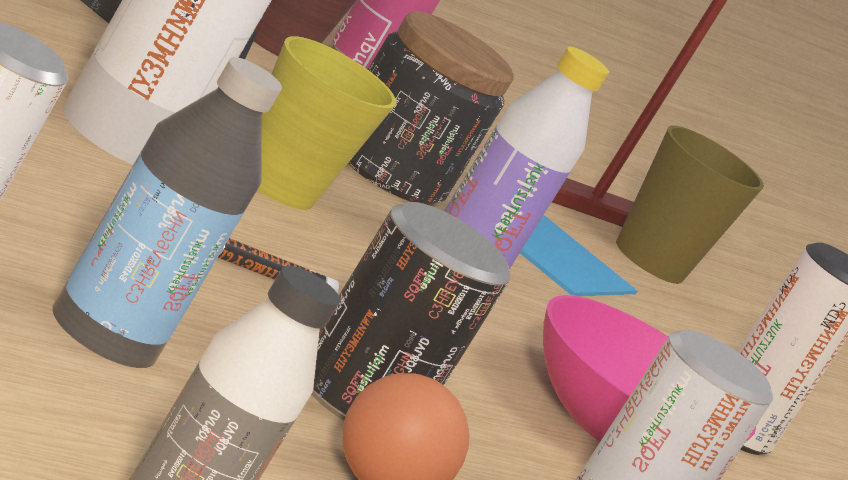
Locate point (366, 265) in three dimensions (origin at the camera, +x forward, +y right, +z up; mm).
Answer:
(1690, -31, -14)

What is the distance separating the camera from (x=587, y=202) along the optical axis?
7.453ft

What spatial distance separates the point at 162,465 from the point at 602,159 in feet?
3.442

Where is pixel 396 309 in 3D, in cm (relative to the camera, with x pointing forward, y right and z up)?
(167.4, -1.5, -3.7)

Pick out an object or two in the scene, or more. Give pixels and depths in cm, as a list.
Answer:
- cup (685, 204): 221.2 cm
- bottle (245, 388): 140.6 cm

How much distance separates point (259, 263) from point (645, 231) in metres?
0.485

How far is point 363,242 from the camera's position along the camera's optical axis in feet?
6.455

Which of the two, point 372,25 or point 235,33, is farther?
point 372,25

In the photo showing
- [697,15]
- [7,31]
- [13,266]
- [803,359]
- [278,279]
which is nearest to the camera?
[278,279]

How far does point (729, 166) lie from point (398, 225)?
2.092 ft

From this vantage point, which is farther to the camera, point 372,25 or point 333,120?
point 372,25

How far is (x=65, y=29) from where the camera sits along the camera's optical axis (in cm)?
201.8

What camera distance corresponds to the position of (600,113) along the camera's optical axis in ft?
8.363

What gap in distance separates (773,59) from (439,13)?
62.1 centimetres

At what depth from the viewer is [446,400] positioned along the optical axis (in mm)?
1617

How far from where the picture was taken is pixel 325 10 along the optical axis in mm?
2199

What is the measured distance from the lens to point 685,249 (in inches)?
87.70

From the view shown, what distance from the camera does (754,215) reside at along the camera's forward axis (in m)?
2.528
